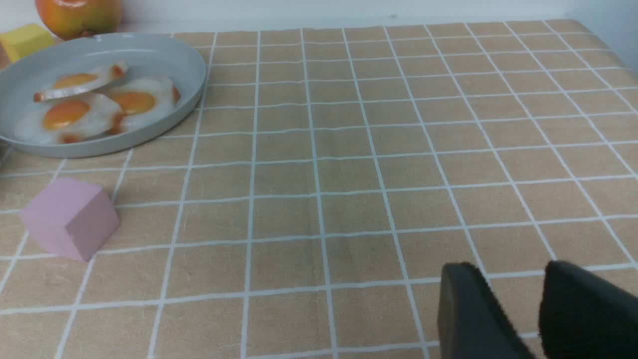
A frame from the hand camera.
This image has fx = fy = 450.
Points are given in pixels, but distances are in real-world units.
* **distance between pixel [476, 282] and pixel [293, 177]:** 9.6 in
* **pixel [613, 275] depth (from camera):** 10.7 in
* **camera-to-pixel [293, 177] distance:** 13.1 in
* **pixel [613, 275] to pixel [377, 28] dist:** 14.1 in
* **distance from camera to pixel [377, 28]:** 20.3 in
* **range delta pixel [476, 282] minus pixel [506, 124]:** -11.1 in
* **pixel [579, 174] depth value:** 13.2 in
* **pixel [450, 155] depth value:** 13.9 in
